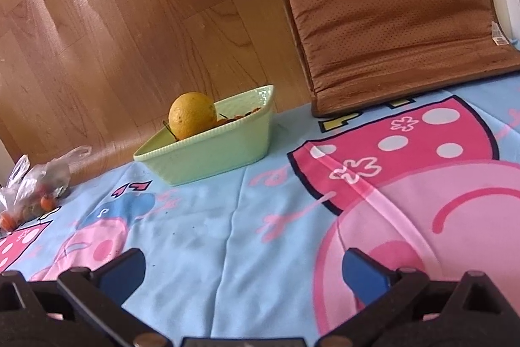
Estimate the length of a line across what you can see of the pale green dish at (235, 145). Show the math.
Physical span ≈ 15.0 cm
Opposite edges: (145, 164), (270, 119)
Apparent span = sqrt((270 - 145)^2 + (164 - 119)^2) = 133 px
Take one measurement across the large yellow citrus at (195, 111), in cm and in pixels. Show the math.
Physical span ≈ 6.2 cm
Opposite edges: (168, 122), (214, 105)
Apparent span = sqrt((214 - 168)^2 + (122 - 105)^2) = 49 px
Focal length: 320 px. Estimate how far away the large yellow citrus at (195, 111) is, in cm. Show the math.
Distance from the camera = focal length * physical span / apparent span = 320 * 6.2 / 49 = 40.5 cm
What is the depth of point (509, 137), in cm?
19.0
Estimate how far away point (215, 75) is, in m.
0.523
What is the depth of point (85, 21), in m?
0.477
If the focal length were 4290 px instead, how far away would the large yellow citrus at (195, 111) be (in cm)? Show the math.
Distance from the camera = focal length * physical span / apparent span = 4290 * 6.2 / 49 = 542.8 cm
